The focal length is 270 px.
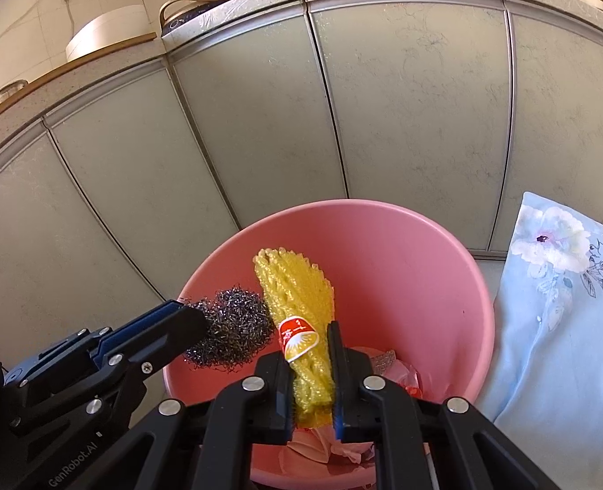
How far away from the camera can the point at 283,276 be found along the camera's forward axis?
11.6 cm

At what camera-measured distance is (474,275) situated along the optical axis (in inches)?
5.72

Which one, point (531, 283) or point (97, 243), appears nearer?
point (531, 283)

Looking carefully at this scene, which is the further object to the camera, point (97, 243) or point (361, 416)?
point (97, 243)

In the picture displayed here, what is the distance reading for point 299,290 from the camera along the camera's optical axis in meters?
0.110

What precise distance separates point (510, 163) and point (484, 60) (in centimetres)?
24.1

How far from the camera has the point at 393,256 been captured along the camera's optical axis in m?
0.232

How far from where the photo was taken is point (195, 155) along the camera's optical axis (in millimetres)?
686

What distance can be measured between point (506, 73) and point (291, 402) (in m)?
0.618

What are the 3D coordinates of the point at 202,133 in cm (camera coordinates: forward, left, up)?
(67.3, 27.2, 30.9)

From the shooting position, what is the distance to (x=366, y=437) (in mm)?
62

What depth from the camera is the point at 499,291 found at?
0.480 ft

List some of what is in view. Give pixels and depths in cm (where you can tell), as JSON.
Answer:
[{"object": "yellow net", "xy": [306, 336]}, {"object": "pink bin", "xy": [422, 256], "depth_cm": 20.2}]

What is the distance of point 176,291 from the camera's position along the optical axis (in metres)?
0.644

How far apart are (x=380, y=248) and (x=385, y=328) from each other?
0.382ft

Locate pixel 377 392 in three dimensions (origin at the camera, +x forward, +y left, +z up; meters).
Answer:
(0.070, -0.022, -0.043)

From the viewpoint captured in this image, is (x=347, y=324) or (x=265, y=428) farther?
(x=347, y=324)

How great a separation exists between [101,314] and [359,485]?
22.09 inches
